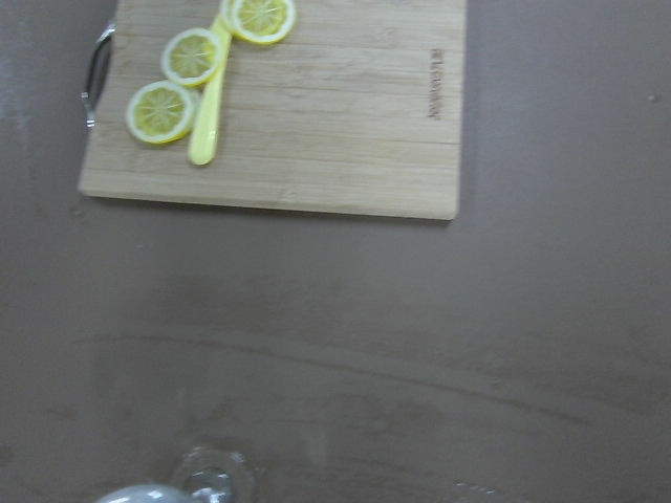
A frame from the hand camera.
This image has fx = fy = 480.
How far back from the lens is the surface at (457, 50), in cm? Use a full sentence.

The z-distance from the camera to the surface at (457, 50) is 44.0 centimeters.

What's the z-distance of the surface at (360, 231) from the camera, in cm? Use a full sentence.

The distance between the lens and the surface at (360, 231) is 42.3 centimeters.

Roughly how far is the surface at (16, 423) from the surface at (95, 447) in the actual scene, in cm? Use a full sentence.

The real-world distance between the surface at (16, 423) and the surface at (95, 447) is approximately 7.2 centimeters.

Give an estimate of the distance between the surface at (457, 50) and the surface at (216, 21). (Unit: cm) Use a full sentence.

A straight line from the surface at (457, 50) to the surface at (216, 21) would be 22.3 centimeters long.

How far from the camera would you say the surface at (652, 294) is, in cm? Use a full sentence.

The z-distance from the camera to the surface at (652, 294) is 40.3 centimeters.

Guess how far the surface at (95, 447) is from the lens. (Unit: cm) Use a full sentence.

In this image, the depth of the surface at (95, 447) is roughly 39.2 centimeters.

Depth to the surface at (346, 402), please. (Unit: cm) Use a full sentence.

The depth of the surface at (346, 402) is 39.2 centimeters.

